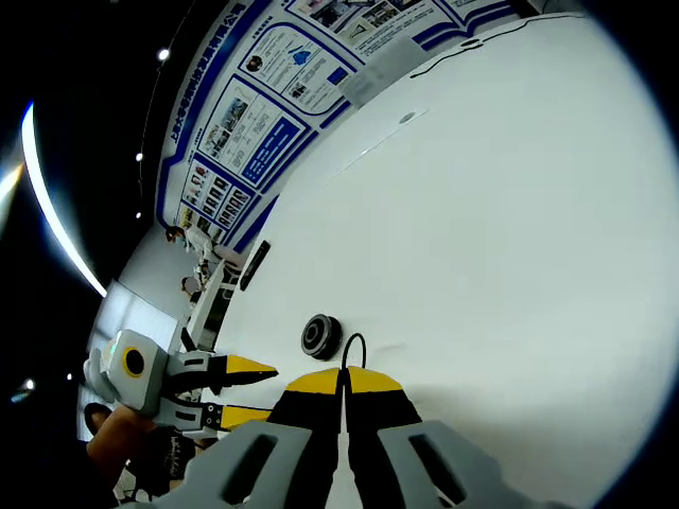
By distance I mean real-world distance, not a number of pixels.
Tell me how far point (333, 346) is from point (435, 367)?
0.097 m

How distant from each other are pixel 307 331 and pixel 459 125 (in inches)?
12.24

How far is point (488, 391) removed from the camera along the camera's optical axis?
8.6 centimetres

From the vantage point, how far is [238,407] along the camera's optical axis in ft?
0.460

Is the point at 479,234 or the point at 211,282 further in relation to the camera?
the point at 211,282

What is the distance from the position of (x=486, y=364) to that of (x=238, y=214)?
129.01 inches

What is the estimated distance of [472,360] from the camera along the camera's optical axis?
4.11 inches

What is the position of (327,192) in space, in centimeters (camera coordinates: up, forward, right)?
(15.2, 46.9, -3.6)

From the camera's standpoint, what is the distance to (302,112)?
5.858 feet

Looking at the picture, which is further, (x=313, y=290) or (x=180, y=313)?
(x=180, y=313)

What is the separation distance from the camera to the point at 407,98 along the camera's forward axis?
44.5 centimetres

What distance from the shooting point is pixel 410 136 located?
31.6 cm

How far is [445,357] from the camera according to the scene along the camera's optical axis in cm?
11.9

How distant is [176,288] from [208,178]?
2.142m

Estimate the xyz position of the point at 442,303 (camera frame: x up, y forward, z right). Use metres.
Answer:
(-0.028, 0.140, 0.067)

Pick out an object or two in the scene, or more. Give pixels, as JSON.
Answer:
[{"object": "thin black rubber ring", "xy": [354, 349]}]

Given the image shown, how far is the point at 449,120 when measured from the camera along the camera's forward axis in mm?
250

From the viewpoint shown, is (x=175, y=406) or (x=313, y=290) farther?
(x=313, y=290)
